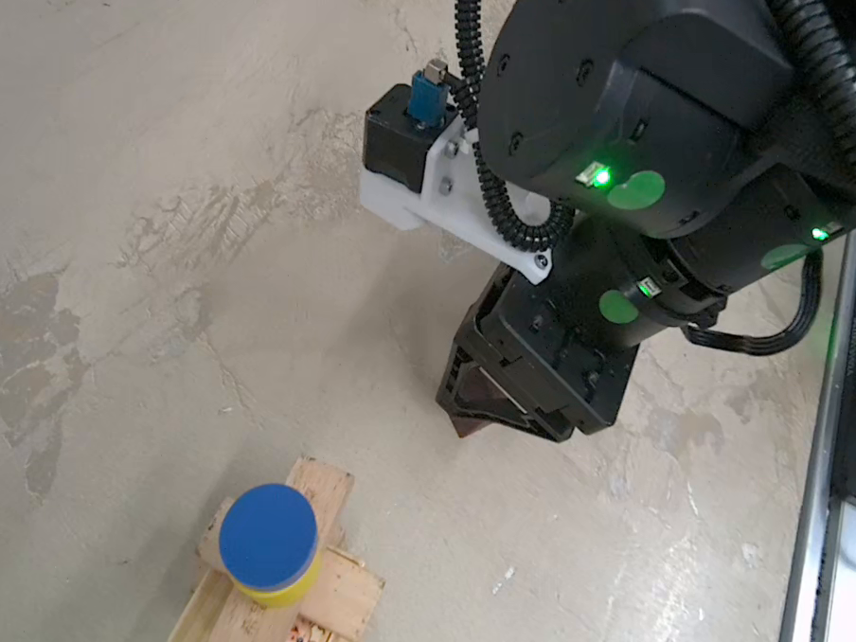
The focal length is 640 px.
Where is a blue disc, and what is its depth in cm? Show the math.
Pixel: (268, 528)
Edges: (219, 537), (317, 537)
Span in pixels = 317 - 219 = 98 px
Physical span ≈ 3.1 cm
Distance from the camera = focal length * physical span / span in pixels = 640 * 3.1 / 98 = 20.2 cm
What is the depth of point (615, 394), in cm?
26.1
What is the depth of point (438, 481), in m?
0.34
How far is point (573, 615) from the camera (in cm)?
32.3
